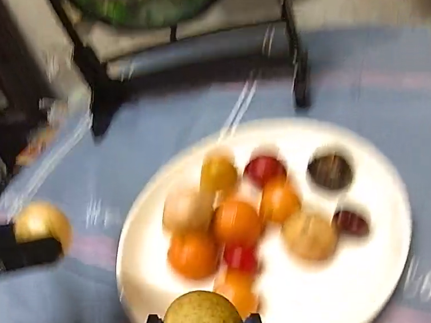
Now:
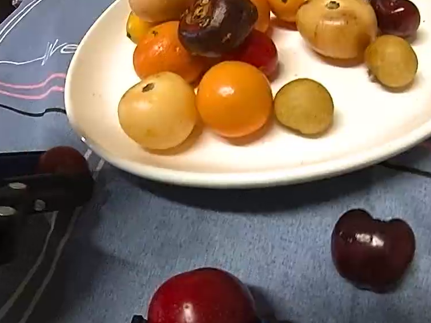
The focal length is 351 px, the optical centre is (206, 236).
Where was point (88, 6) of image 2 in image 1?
[123, 167]
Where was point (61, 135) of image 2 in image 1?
[113, 299]
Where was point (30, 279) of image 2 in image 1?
out of view
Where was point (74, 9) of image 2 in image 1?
[110, 164]
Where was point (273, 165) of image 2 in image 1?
out of view
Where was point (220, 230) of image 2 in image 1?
out of view
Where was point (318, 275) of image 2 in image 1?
out of view
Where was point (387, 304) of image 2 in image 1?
out of view
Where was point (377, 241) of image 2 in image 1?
out of view
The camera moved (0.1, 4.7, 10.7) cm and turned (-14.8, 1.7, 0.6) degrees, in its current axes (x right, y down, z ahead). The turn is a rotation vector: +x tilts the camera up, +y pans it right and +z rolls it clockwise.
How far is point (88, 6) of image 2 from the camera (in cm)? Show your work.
In image 1: (123, 167)
Lens distortion: too large to triangulate
Depth ≈ 31.6 cm
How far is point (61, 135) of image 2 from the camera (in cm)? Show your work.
In image 1: (113, 299)
Lens distortion: too large to triangulate
Depth ≈ 22.1 cm
